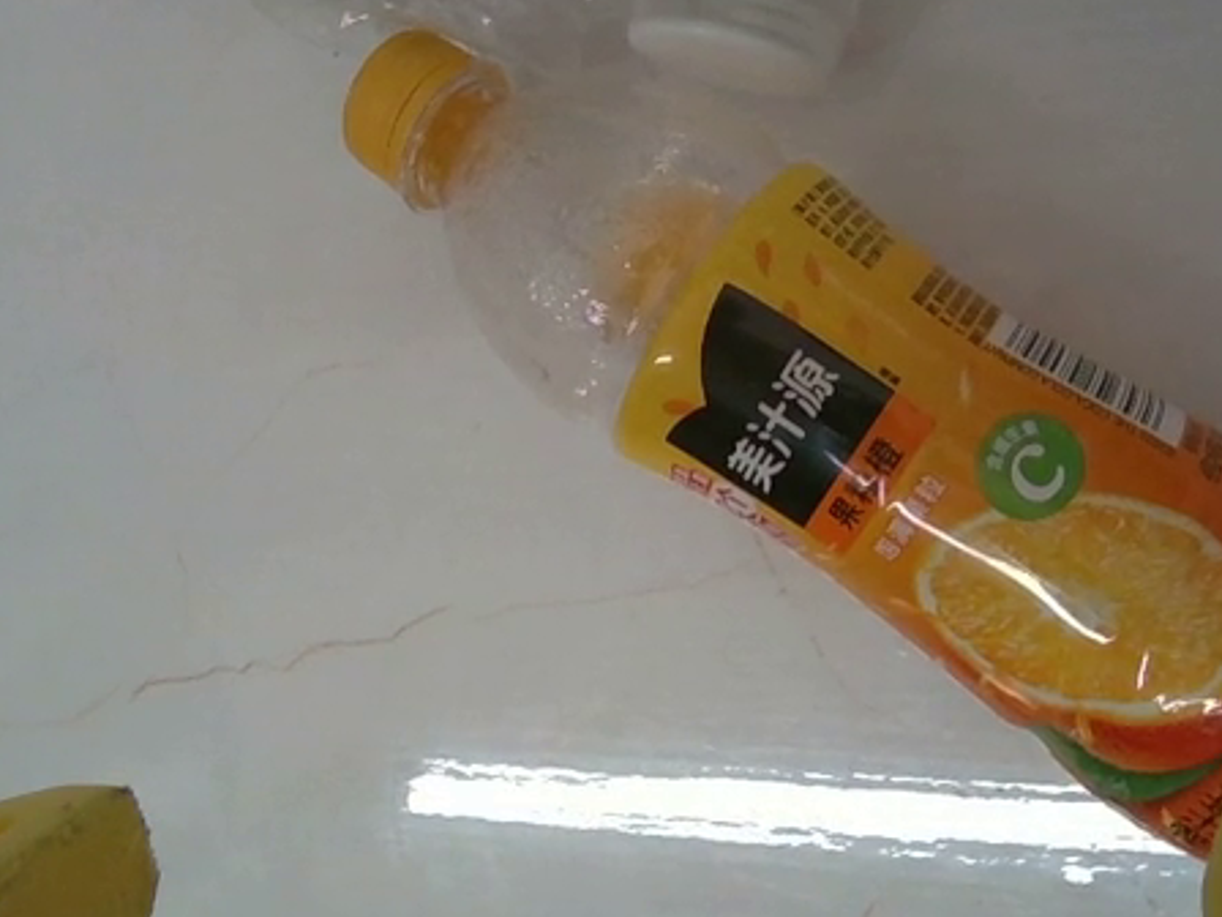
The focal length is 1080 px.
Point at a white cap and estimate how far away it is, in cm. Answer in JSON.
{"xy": [737, 12], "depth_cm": 18.2}
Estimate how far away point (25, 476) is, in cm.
28.3
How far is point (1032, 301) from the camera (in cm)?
21.2
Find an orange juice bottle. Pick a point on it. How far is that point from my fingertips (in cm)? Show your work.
Where the fingertips would meet: at (678, 847), depth ≈ 9.4 cm
Orange juice bottle: at (1204, 629), depth ≈ 15.3 cm
Forward = object depth - fingertip depth = 15.3 - 9.4 = 5.9 cm
Right of the fingertips ≈ 7.6 cm
Down from the fingertips ≈ -1.0 cm
Distance = √(forward² + right² + down²) = √(5.9² + 7.6² + (-1.0)²) = 9.7 cm
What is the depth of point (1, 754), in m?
0.293
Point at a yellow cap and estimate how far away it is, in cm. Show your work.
Location: (410, 69)
Edge pixels: (362, 161), (435, 33)
Size in pixels = √((435 - 362)² + (161 - 33)²) = 147 px
Real size ≈ 2.8 cm
Distance = focal length × real size / size in pixels = 1080 × 2.8 / 147 = 20.6 cm
